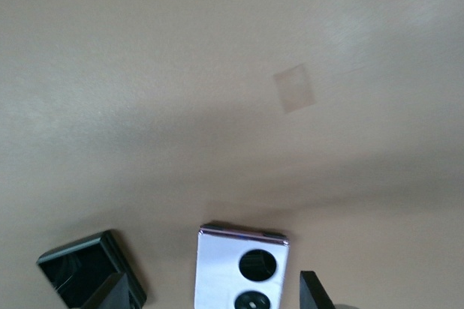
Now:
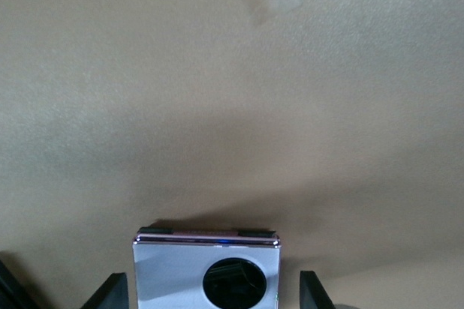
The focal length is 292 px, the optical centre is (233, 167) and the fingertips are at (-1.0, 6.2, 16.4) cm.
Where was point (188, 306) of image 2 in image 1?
[228, 275]
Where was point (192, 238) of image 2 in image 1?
[235, 234]
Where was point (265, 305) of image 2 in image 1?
[275, 280]
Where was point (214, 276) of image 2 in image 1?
[245, 259]
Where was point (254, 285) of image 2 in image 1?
[270, 267]
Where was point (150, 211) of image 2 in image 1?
[209, 214]
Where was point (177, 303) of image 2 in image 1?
[221, 273]
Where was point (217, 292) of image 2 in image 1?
[246, 269]
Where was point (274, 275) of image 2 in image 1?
[283, 262]
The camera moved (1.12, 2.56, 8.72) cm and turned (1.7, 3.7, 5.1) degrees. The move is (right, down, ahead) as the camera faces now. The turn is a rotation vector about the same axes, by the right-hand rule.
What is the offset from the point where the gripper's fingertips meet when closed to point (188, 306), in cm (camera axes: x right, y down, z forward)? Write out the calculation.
Match in image 1: (228, 275)
Lens distortion: small
With the camera's turn undone = (228, 275) rotated by (-1.7, -3.7, -5.1) degrees = (219, 286)
Disparity in x = 219 - 188 = 31 px
Pixels from centre = 219 - 233 = -14 px
Depth = (focal length * move right - pixels from centre * move ahead) / disparity = (292 * 1.12 - (-14) * 8.72) / 31 = (327.04 - (-122.08)) / 31 = 449.12 / 31 = 14.5 cm
Right of the camera = (x - centre x) * depth / focal length = (188 - 233) * 14.5 / 292 = -2.2 cm
Down from the camera = (y - centre y) * depth / focal length = (306 - 167) * 14.5 / 292 = 6.9 cm
Offset = (right, down, depth) - fingertips = (-2.2, 6.9, 14.5) - (-1.0, 6.2, 16.4) = (-1.2, 0.7, -1.9) cm
Would closing now pinch that exact spot? yes
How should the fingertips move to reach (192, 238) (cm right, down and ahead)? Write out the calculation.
Match in image 1: (235, 234)
Lens distortion: small
With the camera's turn undone = (235, 234) rotated by (-1.7, -3.7, -5.1) degrees = (222, 244)
Disparity in x = 222 - 192 = 30 px
Pixels from centre = 222 - 233 = -11 px
Depth = (focal length * move right - pixels from centre * move ahead) / disparity = (292 * 1.12 - (-11) * 8.72) / 30 = (327.04 - (-95.92)) / 30 = 422.96 / 30 = 14.1 cm
Right of the camera = (x - centre x) * depth / focal length = (192 - 233) * 14.1 / 292 = -2.0 cm
Down from the camera = (y - centre y) * depth / focal length = (238 - 167) * 14.1 / 292 = 3.4 cm
Offset = (right, down, depth) - fingertips = (-2.0, 3.4, 14.1) - (-1.0, 6.2, 16.4) = (-1.0, -2.8, -2.3) cm
Would closing now pinch that exact spot? no
